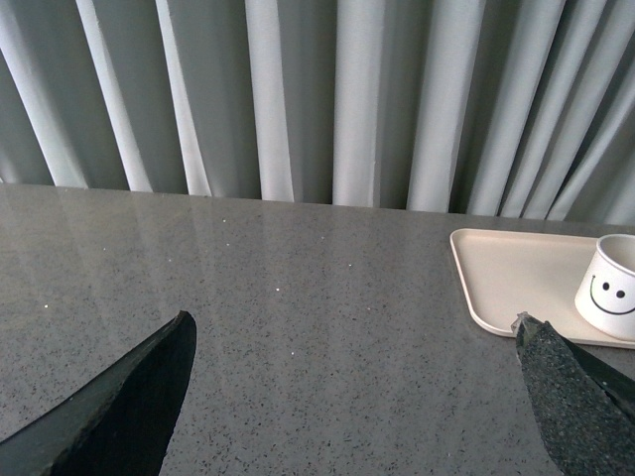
I'd like the distance from the camera to the spot at pixel <166, 59>. [cm]
Close to 60.6 cm.
depth of the spot at pixel <99, 340>
[cm]
42.0 cm, roughly.
Report the depth value at the spot at pixel <274, 205>. [cm]
Its depth is about 69.7 cm.
Estimate the distance that separates the spot at pixel <99, 340> and the spot at pixel <444, 432>. [cm]
That's roughly 35.5 cm.
What is the Euclidean distance between the spot at pixel <166, 59> and the spot at pixel <274, 205>, in cm?
It comes to 28.3 cm.
Along the camera's viewing axis, how much farther is the spot at pixel <257, 33> than the spot at pixel <444, 432>, in cm?
Something like 21.2 cm.
